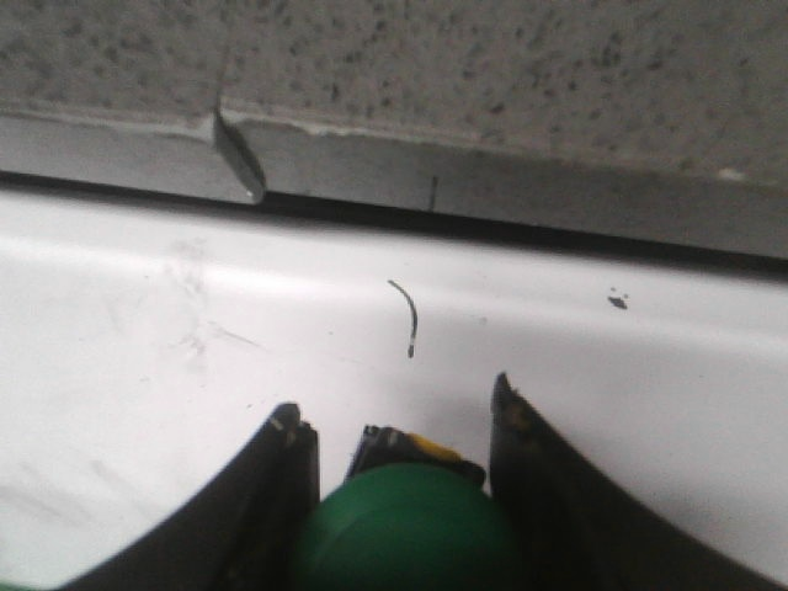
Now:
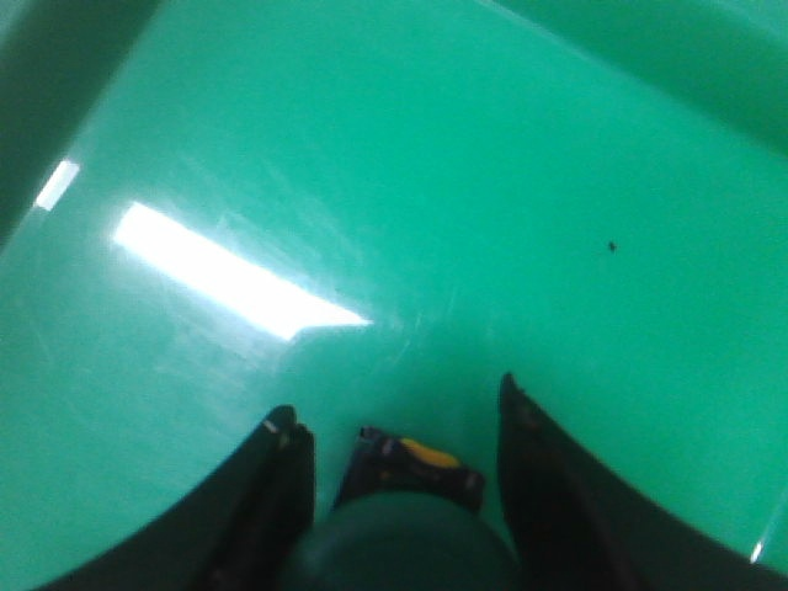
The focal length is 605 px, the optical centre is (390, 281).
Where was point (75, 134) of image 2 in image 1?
out of view
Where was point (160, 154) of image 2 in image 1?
out of view
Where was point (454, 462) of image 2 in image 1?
moved
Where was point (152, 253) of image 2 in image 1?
out of view
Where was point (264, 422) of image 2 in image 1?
on the gripper
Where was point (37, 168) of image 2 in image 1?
out of view
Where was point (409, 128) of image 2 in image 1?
out of view
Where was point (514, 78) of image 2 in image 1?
out of view
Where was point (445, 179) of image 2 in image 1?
out of view
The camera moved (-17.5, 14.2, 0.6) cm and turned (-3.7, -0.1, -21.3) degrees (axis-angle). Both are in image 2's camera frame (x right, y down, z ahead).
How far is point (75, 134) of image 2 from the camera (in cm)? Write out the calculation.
Match in image 1: out of view, so can't triangulate
Estimated depth ≈ 17.2 cm
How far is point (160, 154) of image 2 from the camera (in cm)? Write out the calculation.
Match in image 1: out of view, so can't triangulate
Estimated depth ≈ 17.4 cm
